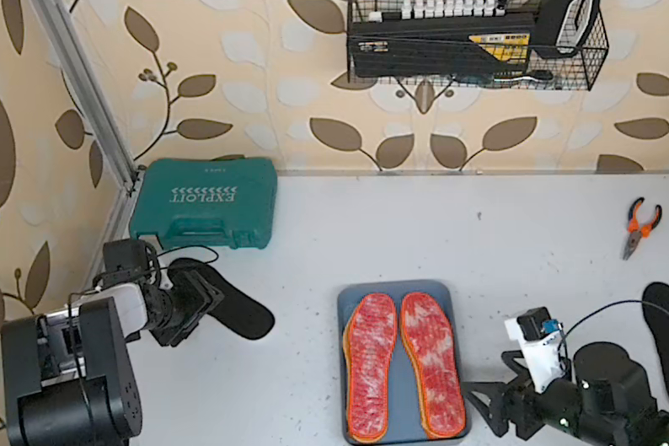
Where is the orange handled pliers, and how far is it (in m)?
(636, 229), 1.131 m
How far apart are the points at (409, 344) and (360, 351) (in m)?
0.079
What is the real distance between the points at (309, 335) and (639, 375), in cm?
54.3
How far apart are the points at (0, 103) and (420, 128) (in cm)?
68.7
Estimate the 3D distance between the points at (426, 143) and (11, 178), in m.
0.706
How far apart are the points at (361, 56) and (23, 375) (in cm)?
56.9
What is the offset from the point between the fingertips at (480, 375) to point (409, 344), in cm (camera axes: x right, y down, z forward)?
-8.6, -1.4, 15.6
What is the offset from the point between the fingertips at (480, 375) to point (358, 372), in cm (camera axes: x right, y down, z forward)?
-16.5, 2.2, 11.9
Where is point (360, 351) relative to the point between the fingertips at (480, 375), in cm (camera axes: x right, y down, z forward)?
-16.3, -0.5, 13.8
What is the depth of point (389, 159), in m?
1.239
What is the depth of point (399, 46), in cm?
84.7
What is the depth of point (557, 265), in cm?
109.8
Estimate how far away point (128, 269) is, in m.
0.816
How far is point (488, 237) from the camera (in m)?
1.121
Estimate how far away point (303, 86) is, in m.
1.105
